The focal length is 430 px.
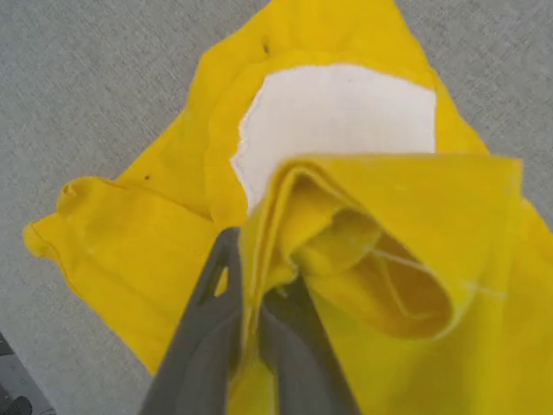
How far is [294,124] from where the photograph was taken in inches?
6.09

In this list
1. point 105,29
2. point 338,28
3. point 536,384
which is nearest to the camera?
point 536,384

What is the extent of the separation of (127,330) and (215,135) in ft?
0.270

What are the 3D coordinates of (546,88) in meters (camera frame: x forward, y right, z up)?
(0.156, 0.093, 0.041)

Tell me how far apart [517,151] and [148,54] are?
0.146 meters

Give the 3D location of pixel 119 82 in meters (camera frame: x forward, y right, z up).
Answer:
(0.181, -0.068, 0.054)

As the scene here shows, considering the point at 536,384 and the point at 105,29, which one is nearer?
the point at 536,384

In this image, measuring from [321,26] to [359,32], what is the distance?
14 millimetres

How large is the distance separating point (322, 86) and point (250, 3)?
0.053 metres

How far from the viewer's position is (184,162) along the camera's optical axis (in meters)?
0.168

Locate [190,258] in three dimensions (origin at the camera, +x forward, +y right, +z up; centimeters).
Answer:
(15.9, -3.2, -1.9)

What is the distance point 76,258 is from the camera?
168 millimetres

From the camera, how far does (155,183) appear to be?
0.568ft

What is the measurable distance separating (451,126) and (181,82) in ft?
0.343

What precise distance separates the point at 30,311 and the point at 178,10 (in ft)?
0.503

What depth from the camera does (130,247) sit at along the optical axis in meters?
0.162

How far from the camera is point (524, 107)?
0.514 ft

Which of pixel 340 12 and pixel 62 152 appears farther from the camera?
pixel 62 152

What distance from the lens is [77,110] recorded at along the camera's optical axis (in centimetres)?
18.3

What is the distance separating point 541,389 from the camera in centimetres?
13.9

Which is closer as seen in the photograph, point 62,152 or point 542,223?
point 542,223

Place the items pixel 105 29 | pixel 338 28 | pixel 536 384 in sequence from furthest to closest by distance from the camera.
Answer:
pixel 105 29 > pixel 338 28 > pixel 536 384

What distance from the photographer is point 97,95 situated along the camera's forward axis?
0.182m
